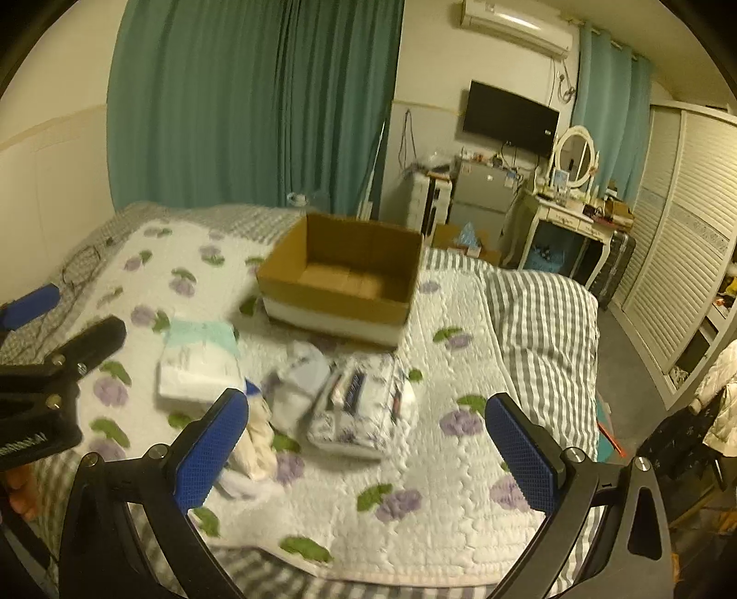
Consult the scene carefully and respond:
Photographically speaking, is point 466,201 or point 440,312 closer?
point 440,312

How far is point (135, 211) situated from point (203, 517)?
1.082 metres

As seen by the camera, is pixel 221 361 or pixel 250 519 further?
pixel 221 361

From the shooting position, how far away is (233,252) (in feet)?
1.762

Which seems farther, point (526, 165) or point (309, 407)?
point (526, 165)

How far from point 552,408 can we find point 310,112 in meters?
2.437

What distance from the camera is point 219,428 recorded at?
0.264 ft

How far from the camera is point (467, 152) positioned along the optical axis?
174.3cm

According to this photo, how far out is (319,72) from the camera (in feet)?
5.435

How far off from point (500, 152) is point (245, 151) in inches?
73.45

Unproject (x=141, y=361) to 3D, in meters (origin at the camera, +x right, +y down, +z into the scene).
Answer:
(-0.289, 0.067, 0.274)

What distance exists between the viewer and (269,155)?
193.9cm

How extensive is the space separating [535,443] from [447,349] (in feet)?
1.166

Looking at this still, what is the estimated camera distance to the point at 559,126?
148.1cm

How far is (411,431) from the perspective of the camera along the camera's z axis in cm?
30.1

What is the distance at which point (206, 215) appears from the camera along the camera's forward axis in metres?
0.675

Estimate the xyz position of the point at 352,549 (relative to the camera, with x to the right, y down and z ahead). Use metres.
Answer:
(-0.013, 0.205, 0.178)

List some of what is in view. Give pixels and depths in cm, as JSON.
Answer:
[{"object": "floral-printed plastic pack", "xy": [359, 406], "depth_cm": 26.6}]
